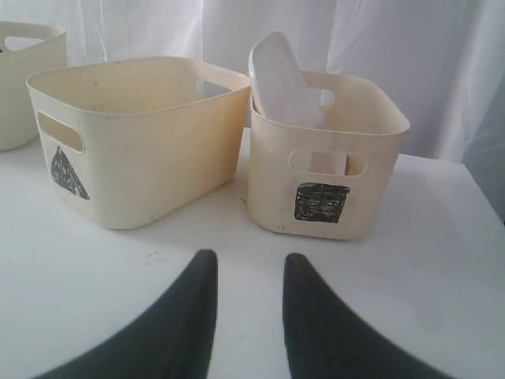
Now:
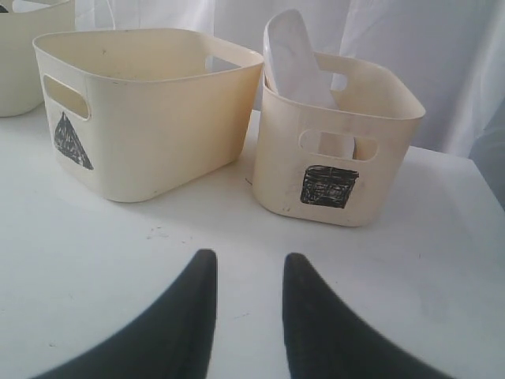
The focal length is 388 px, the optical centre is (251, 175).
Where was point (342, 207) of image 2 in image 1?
[336, 221]
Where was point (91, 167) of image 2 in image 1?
[88, 197]
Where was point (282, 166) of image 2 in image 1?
[274, 185]
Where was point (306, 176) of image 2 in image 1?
[298, 194]
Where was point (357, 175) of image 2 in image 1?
[347, 190]
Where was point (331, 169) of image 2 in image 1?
[322, 186]
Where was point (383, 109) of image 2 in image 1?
[370, 122]
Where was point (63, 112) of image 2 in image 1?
[58, 146]
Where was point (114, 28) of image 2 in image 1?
[105, 58]
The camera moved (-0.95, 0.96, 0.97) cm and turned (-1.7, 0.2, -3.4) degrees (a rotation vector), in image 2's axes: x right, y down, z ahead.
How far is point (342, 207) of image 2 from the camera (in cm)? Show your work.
Match in image 1: (336, 221)
Lens distortion: small
Corrected for the turn = (336, 221) rotated by (1.7, -0.2, 3.4) degrees = (332, 214)
Parallax in x = 332 - 342 = -10 px
Pixels from centre = 332 - 251 = 81 px
Depth = (focal length × move right - pixels from centre × move ahead) / parallax = (388 × (-0.95) - 81 × 0.97) / (-10) = (-368.6 - 78.57) / (-10) = -447.17 / (-10) = 44.7 cm
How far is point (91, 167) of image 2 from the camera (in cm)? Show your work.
Match in image 1: (88, 197)
Lens distortion: small
Corrected for the turn = (88, 197) rotated by (1.7, -0.2, 3.4) degrees = (86, 176)
Parallax in y = 176 - 167 = 9 px, too small to triangulate
Estimated depth ≈ 42.0 cm
